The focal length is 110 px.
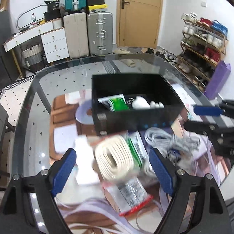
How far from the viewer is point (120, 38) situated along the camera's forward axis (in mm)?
1717

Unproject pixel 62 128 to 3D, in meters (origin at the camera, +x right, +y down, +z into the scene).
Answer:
(-0.121, 0.026, 0.226)

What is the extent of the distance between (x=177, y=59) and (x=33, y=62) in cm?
228.4

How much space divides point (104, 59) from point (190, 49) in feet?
4.440

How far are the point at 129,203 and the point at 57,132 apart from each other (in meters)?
0.200

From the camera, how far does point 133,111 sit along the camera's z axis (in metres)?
0.174

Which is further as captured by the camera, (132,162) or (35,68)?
(35,68)

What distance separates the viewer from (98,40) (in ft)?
4.077

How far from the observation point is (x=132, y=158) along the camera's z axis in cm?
15.5

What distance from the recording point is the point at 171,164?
0.258 ft

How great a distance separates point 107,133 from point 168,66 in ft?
1.661

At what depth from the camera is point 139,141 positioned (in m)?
0.211

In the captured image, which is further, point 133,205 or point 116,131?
point 116,131

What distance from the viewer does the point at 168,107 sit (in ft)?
0.596

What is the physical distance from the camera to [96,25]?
1058mm

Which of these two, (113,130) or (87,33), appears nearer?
(113,130)

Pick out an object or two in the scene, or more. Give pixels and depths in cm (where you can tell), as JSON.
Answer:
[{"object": "cream rope coil", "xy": [115, 160]}, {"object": "black bin", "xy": [137, 115], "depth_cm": 18.3}]

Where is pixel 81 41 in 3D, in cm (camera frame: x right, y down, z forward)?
(-48.3, -104.3, 120.2)
